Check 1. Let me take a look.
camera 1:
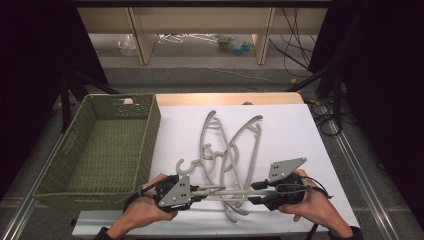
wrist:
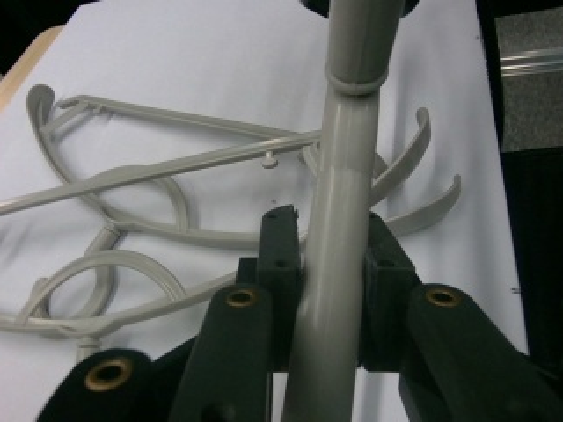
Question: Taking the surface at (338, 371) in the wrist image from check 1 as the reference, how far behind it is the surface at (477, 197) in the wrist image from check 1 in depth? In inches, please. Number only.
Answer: 5.6

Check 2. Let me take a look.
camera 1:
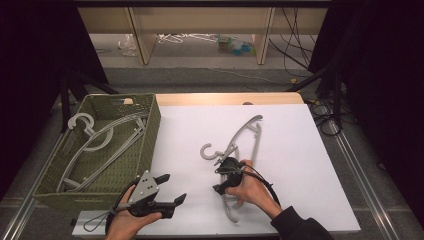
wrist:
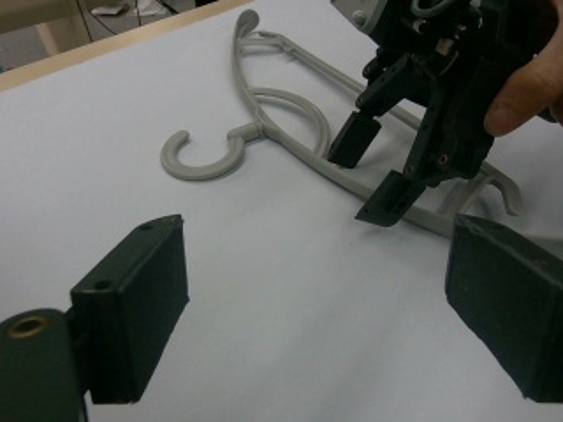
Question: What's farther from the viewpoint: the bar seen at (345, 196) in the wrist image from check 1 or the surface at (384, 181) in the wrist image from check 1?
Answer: surface at (384, 181) in the wrist image from check 1

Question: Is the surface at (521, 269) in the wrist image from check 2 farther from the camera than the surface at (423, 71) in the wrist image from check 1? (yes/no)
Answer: No.

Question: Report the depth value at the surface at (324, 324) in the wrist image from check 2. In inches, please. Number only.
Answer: 7.9

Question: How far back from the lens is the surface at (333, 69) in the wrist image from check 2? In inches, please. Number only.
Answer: 14.9

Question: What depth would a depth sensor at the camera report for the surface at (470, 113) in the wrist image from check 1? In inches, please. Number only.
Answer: 10.0

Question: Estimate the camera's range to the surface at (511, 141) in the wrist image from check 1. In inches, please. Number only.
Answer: 39.1

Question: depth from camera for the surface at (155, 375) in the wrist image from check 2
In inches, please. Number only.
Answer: 7.2

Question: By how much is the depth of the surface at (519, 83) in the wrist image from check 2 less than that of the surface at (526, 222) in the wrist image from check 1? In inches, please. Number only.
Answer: 4.4

